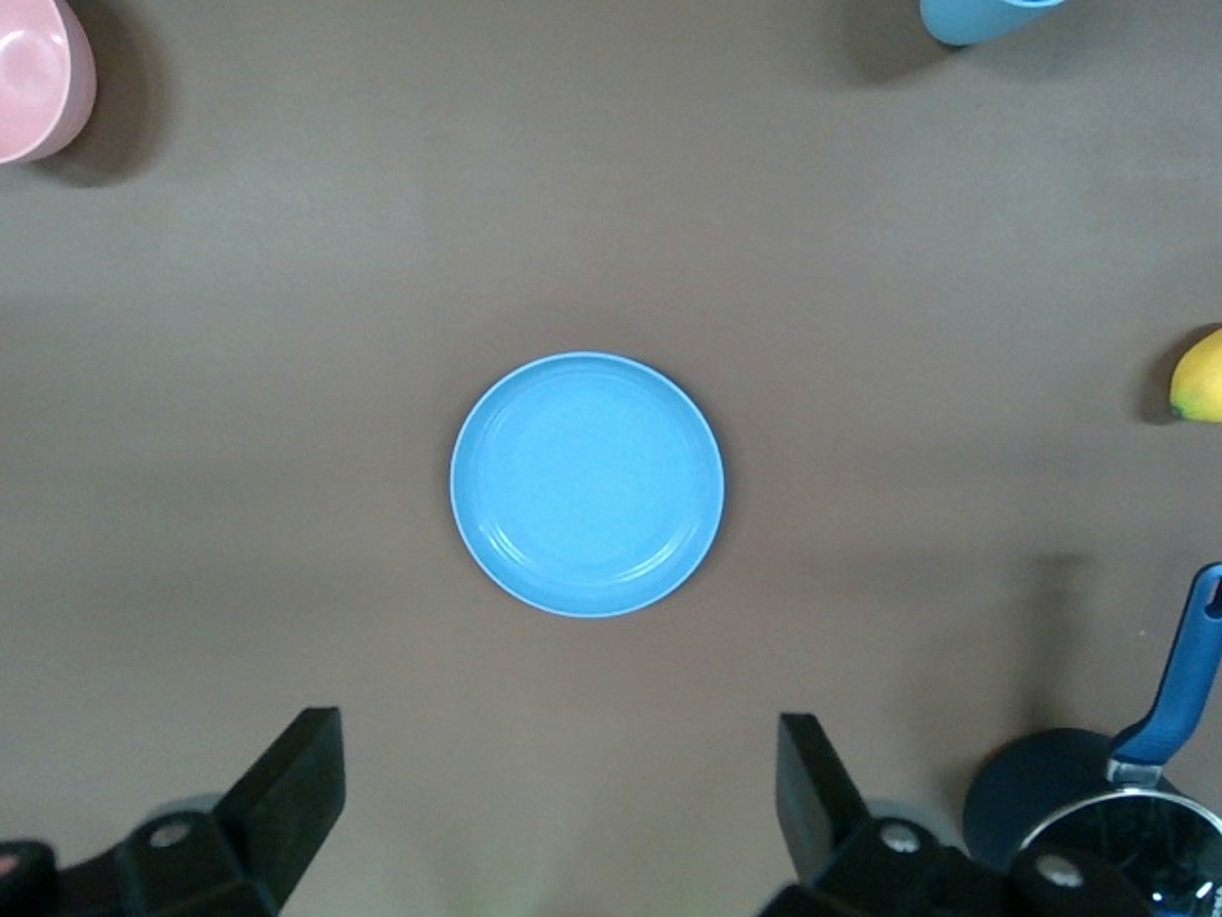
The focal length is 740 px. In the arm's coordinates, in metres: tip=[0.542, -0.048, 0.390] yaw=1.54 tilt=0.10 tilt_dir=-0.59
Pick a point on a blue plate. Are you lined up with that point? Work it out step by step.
Blue plate: pixel (587, 478)
Going straight down, the gripper lands at: (623, 437)
Offset right in the picture ≈ -0.027 m
Offset up in the picture ≈ -0.031 m
Picture right, in the arm's axes = (cos(yaw), sin(yaw)) = (cos(1.54), sin(1.54)) = (0.031, 1.000)
Picture up, in the arm's axes = (-sin(yaw), cos(yaw)) = (-1.000, 0.031)
Move = offset right × picture right + offset up × picture up = -0.027 × (0.031, 1.000) + (-0.031) × (-1.000, 0.031) = (0.030, -0.028) m
Goal = tip + move = (0.542, -0.048) + (0.030, -0.028) = (0.572, -0.076) m
Distance to move = √(0.030² + (-0.028)²) = 0.041 m
Lined up (within 0.02 m)? 0.041 ≥ 0.02, so no
